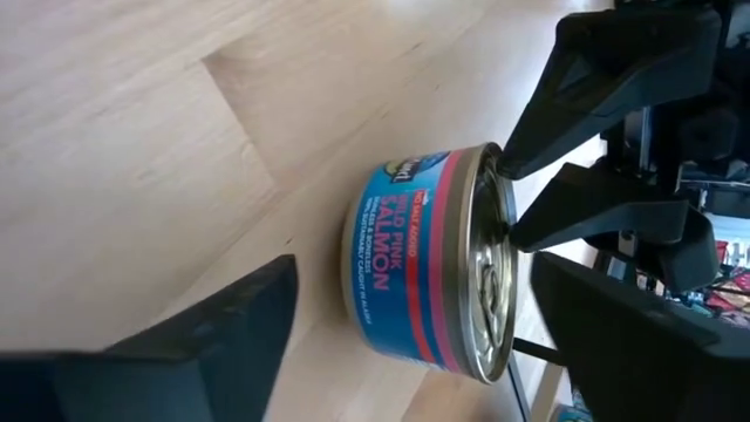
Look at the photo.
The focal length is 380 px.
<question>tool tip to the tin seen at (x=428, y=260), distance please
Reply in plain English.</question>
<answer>1 centimeter away.</answer>
